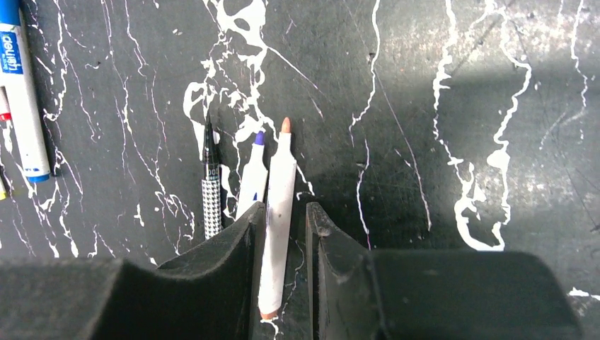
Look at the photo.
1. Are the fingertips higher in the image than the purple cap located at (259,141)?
No.
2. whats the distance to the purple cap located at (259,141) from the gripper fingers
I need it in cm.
The gap from the gripper tips to the purple cap located at (259,141) is around 3.5 centimeters.
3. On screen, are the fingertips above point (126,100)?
No.
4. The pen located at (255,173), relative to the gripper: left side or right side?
From the hand's current position, the pen located at (255,173) is to the left.
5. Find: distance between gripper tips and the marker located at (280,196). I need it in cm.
The distance from the fingertips to the marker located at (280,196) is 0.8 centimeters.
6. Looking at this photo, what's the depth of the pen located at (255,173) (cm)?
The z-distance from the camera to the pen located at (255,173) is 15.6 centimeters.
